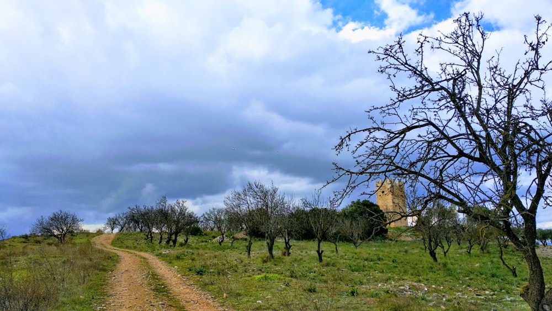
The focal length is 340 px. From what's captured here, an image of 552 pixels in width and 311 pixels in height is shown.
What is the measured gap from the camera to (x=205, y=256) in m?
23.5

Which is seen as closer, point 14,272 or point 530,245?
point 530,245

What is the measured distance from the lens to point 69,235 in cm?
6650

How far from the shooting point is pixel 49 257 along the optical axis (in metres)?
22.7

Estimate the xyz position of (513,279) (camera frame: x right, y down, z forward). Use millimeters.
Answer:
(12719, 6647, 18125)

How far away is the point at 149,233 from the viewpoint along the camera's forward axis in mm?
59281

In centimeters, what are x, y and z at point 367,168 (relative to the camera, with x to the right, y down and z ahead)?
(143, 21, 530)

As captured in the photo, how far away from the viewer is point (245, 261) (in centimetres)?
2223

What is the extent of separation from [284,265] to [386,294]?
944cm

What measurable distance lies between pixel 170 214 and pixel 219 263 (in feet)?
97.4

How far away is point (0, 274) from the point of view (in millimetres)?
14188

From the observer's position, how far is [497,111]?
495cm

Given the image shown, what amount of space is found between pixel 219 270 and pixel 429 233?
1460 cm

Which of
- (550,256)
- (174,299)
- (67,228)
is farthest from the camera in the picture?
(67,228)

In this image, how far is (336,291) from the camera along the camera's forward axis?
12.0m

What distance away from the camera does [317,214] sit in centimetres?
2931

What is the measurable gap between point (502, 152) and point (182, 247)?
40.3 m

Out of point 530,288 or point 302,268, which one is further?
point 302,268

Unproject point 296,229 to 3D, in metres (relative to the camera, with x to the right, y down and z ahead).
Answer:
(1.97, 7.23, 33.09)

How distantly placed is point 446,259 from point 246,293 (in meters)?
21.0

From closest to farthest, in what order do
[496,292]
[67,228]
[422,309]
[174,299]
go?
[422,309], [174,299], [496,292], [67,228]

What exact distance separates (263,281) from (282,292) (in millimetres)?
2409

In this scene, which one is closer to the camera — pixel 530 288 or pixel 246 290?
pixel 530 288
